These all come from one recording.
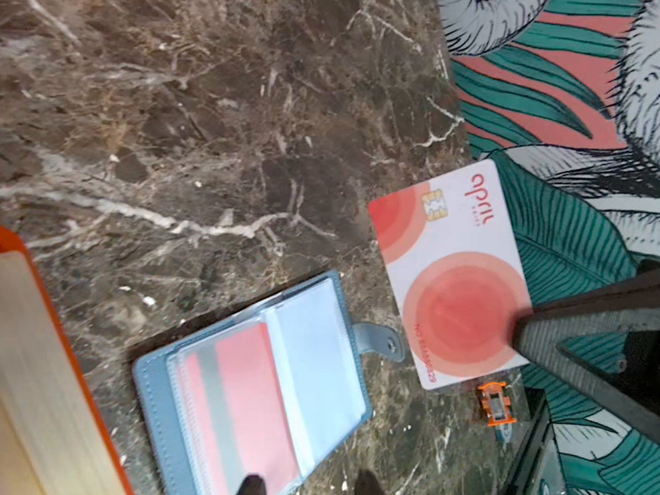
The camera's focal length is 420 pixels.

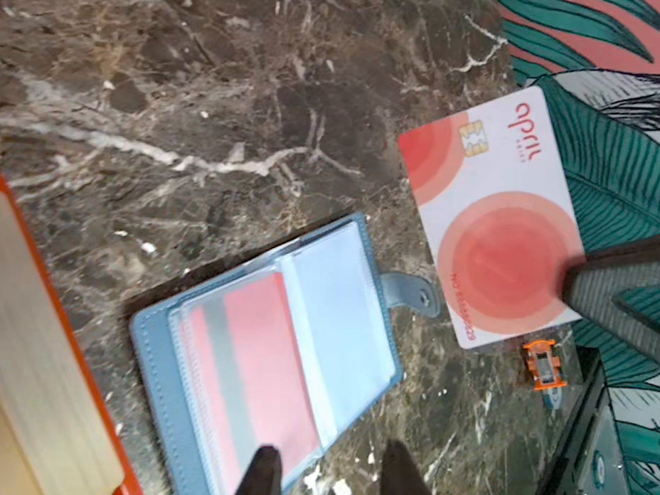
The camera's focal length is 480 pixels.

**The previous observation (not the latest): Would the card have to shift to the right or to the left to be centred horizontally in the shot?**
left

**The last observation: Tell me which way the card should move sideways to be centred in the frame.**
left

